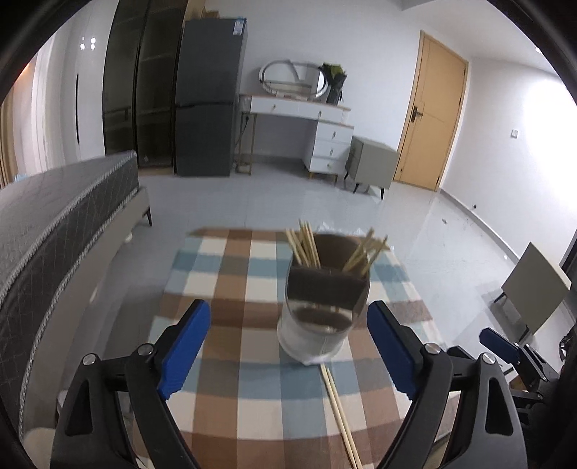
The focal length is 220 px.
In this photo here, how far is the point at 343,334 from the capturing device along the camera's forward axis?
268 mm

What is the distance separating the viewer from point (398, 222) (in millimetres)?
1581

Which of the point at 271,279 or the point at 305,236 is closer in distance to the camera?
the point at 305,236

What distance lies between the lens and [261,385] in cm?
28.2

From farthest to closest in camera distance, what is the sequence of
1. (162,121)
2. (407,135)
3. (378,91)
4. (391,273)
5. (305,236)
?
(407,135), (378,91), (162,121), (391,273), (305,236)

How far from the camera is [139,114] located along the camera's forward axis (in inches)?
52.67

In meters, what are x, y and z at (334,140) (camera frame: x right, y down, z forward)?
(0.402, -0.913, 1.749)

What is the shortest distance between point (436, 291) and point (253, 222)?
1110 millimetres

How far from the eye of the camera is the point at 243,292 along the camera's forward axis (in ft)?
1.389

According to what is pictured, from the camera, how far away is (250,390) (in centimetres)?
27.2

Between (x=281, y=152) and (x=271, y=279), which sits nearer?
(x=271, y=279)

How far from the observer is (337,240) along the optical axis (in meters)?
0.303

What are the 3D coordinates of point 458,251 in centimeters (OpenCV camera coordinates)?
(134.3, 4.5, 137.8)

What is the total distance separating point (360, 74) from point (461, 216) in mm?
1988

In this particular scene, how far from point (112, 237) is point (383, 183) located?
78.18 inches

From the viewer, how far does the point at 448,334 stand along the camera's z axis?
76.6cm

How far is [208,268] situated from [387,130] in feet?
8.233
